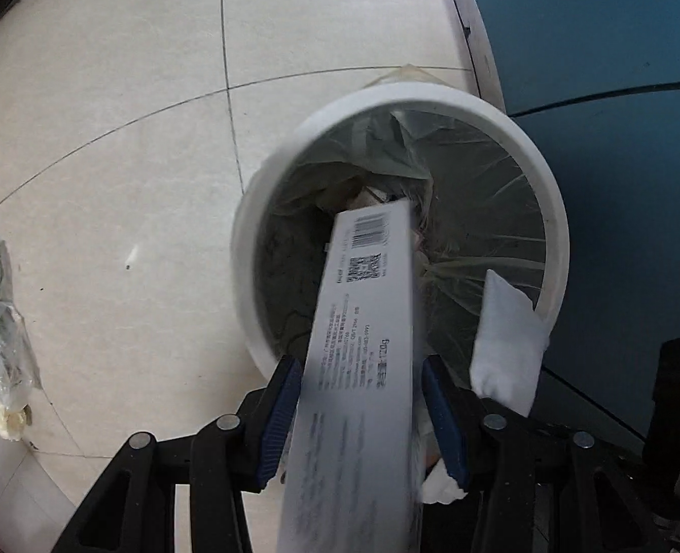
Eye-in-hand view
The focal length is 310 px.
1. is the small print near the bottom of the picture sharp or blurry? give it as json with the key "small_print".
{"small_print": "blurry"}
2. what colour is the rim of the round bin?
the rim of the bin is white.
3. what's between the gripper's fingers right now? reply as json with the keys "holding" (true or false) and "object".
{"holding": true, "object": "long box with printed text and a barcode"}
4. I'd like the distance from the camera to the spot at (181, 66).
Estimated at 342 mm.
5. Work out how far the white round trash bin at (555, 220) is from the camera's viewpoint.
Depth: 192 mm.
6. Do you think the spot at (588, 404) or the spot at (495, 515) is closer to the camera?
the spot at (495, 515)
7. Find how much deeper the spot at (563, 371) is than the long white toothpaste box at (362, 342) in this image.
Estimated 190 mm.
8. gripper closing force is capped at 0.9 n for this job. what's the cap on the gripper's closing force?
the closing force is capped at 0.9 n.
